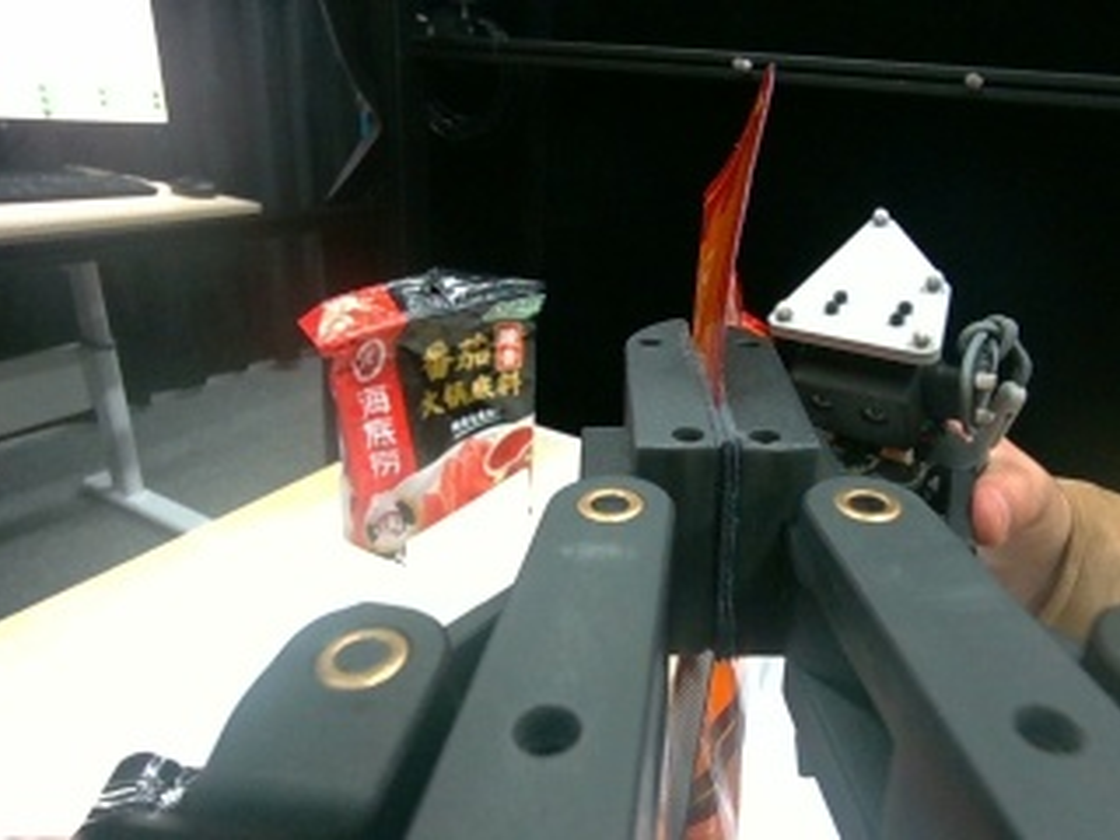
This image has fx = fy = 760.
Depth estimate for the packet near (425, 341), please. Use millimetres. 453 millimetres.
Is the width of the packet near (425, 341) above 200 millimetres? No.
